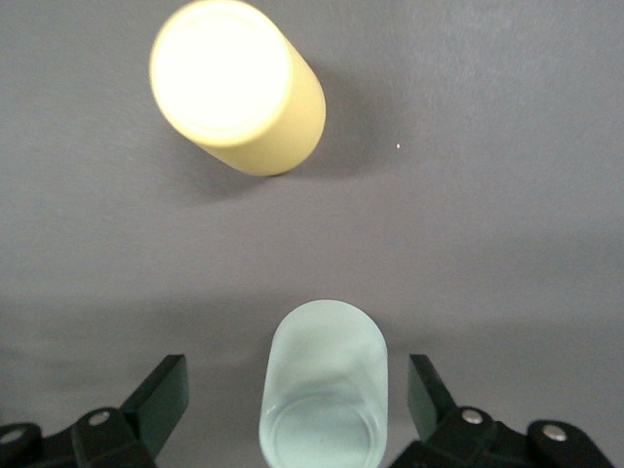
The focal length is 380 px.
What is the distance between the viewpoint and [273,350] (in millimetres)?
223

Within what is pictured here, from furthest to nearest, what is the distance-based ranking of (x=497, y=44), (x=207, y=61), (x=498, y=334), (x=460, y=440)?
(x=498, y=334) → (x=497, y=44) → (x=207, y=61) → (x=460, y=440)

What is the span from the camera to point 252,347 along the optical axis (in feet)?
0.807

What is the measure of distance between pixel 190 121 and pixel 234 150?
0.070 ft

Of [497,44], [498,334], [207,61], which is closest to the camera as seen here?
[207,61]

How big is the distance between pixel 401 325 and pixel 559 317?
0.099m

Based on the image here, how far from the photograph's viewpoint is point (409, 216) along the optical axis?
231mm

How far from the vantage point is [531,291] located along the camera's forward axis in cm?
23.4

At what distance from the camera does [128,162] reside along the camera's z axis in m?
0.233

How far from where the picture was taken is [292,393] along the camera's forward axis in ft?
0.520

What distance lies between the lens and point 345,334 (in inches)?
7.96

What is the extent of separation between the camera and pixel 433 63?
0.716 feet

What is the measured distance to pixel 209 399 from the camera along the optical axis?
252 mm

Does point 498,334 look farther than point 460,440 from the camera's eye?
Yes

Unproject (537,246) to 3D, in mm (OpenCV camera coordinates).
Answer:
(137, 7, 230)

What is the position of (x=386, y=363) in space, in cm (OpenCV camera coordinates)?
(4.2, 7.5, 22.2)

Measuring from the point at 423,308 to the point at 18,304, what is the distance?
266 millimetres

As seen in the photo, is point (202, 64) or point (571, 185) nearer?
point (202, 64)

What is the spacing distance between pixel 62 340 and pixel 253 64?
227 millimetres

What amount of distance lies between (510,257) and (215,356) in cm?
19.8

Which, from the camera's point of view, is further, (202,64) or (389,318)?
(389,318)

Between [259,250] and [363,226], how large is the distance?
6.6 cm

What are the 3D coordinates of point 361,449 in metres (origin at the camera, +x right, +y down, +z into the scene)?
(0.019, 0.086, 0.151)
